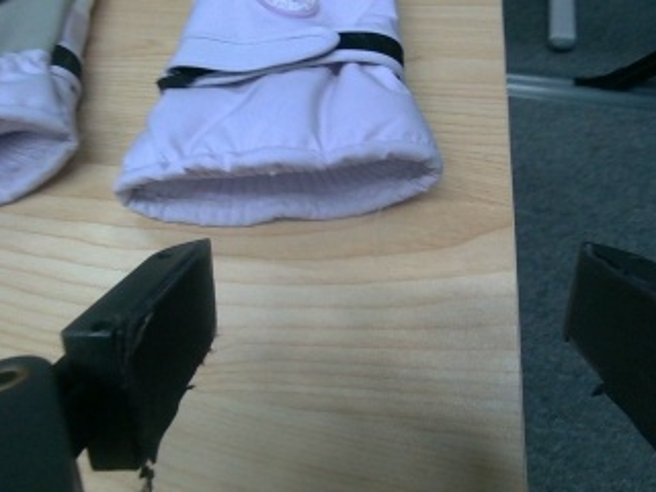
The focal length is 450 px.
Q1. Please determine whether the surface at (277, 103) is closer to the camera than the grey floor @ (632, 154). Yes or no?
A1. Yes

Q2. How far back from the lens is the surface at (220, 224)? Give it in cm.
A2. ~17.0 cm

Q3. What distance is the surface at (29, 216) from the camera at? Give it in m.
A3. ~0.182 m

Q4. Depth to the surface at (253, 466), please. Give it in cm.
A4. ~12.2 cm

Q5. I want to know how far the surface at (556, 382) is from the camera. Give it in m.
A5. ~0.785 m

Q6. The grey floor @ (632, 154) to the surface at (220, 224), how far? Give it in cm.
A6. ~115.9 cm

